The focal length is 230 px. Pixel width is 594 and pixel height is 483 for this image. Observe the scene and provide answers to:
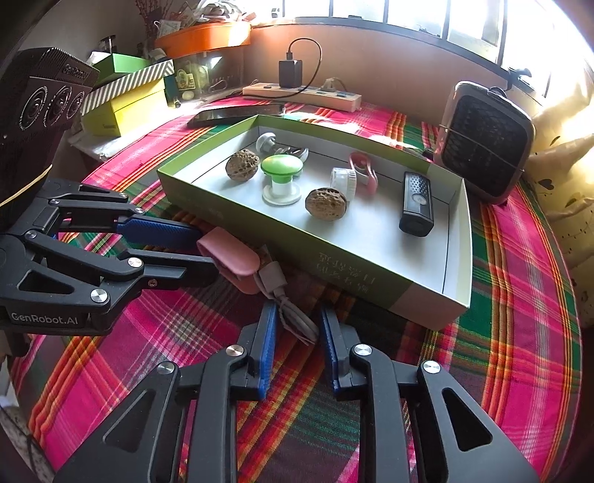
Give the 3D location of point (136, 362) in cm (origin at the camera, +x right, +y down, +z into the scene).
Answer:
(-9.7, 6.9, 10.2)

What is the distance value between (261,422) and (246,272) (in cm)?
8.1

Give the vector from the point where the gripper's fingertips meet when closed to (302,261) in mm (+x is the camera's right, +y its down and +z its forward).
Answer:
(3, -29, 7)

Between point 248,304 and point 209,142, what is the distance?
164mm

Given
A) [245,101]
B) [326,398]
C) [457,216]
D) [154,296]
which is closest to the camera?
[326,398]

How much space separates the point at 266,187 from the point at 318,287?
10.4cm

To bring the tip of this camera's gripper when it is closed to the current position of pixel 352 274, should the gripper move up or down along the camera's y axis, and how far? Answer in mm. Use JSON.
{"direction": "up", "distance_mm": 23}

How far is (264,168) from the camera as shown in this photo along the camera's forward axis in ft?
0.540

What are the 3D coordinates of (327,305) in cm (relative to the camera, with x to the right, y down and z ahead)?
(1.6, 2.8, 11.2)

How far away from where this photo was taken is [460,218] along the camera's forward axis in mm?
149

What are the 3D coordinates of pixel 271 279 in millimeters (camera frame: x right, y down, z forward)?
(-13, 17, 125)

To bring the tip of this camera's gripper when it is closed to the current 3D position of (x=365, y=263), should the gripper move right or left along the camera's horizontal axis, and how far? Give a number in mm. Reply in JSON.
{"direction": "right", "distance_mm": 33}

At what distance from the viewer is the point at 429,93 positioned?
35.7cm

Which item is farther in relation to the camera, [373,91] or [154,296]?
[373,91]

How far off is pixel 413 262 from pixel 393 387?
114mm

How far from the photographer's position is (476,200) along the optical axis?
0.209 m

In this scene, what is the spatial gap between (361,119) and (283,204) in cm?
28.2

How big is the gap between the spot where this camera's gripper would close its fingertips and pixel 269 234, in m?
0.048

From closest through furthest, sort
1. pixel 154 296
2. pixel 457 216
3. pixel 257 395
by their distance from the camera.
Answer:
pixel 257 395, pixel 154 296, pixel 457 216

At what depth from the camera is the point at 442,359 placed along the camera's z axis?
10.7cm

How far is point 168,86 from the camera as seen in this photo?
45.6cm

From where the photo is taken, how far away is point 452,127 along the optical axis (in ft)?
0.611

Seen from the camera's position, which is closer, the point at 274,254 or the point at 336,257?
the point at 336,257

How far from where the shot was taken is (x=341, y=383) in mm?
65

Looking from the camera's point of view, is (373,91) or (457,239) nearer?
(457,239)

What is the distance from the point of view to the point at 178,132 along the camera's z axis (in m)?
0.305

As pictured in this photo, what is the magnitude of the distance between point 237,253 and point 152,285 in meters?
0.052
